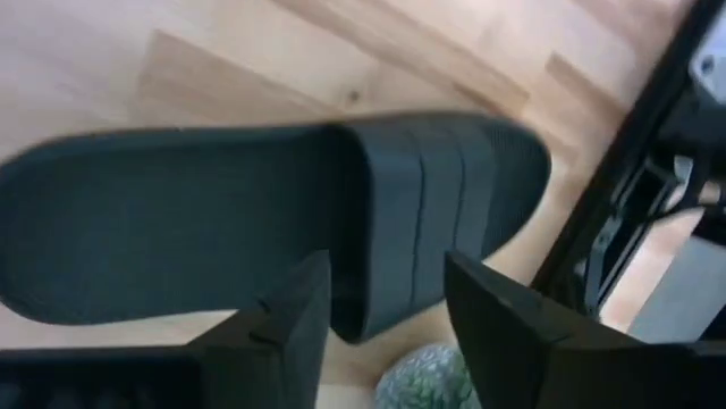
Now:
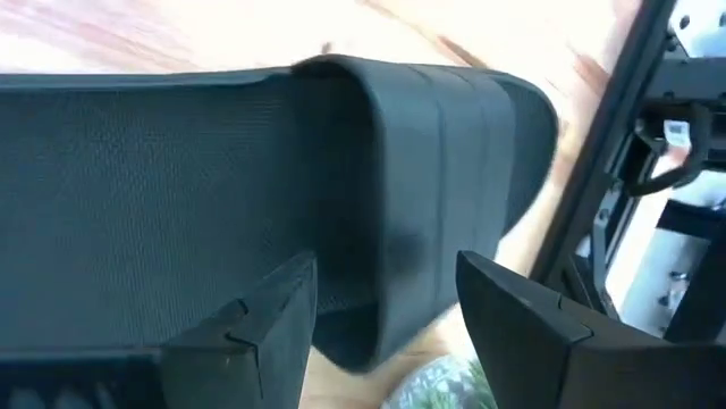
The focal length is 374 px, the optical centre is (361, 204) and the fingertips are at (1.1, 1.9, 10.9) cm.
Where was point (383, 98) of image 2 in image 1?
[375, 154]
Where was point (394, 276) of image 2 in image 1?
[377, 275]
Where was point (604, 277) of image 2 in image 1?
[597, 296]
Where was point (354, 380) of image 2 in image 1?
[351, 350]
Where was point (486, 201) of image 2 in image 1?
[463, 229]
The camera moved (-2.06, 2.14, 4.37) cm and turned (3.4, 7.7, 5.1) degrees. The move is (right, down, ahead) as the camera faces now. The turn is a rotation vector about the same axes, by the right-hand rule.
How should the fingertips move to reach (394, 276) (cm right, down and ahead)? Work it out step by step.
Same point in image 1: (377, 275)
Lens distortion: small
Without the rotation = (377, 275) rotated by (-3.4, -7.7, -5.1) degrees = (334, 299)
Disparity in x = 334 - 394 = -60 px
Pixels from centre = 334 - 361 = -27 px
Depth = (focal length * move right - pixels from centre * move ahead) / disparity = (374 * (-2.06) - (-27) * 4.37) / (-60) = (-770.44 - (-117.99)) / (-60) = -652.45 / (-60) = 10.9 cm
Right of the camera = (x - centre x) * depth / focal length = (394 - 361) * 10.9 / 374 = 1.0 cm
Down from the camera = (y - centre y) * depth / focal length = (276 - 204) * 10.9 / 374 = 2.1 cm
From the fingertips = (right, down, depth) - fingertips = (1.0, 2.1, 10.9) - (1.1, 1.9, 10.9) = (-0.1, 0.2, 0.0) cm
Would closing now pinch that exact spot? yes
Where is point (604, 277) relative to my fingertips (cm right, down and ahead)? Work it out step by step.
Same point in image 1: (597, 296)
Lens distortion: small
Without the rotation = (597, 296) rotated by (-3.4, -7.7, -5.1) degrees = (542, 294)
Disparity in x = 542 - 604 = -62 px
Pixels from centre = 542 - 361 = 181 px
Depth = (focal length * move right - pixels from centre * move ahead) / disparity = (374 * (-2.06) - 181 * 4.37) / (-62) = (-770.44 - 790.97) / (-62) = -1561.41 / (-62) = 25.2 cm
Right of the camera ≈ 16.6 cm
Down from the camera ≈ 5.0 cm
From the fingertips = (right, down, depth) - fingertips = (16.6, 5.0, 25.2) - (1.1, 1.9, 10.9) = (15.5, 3.1, 14.3) cm
Would closing now pinch that exact spot? no
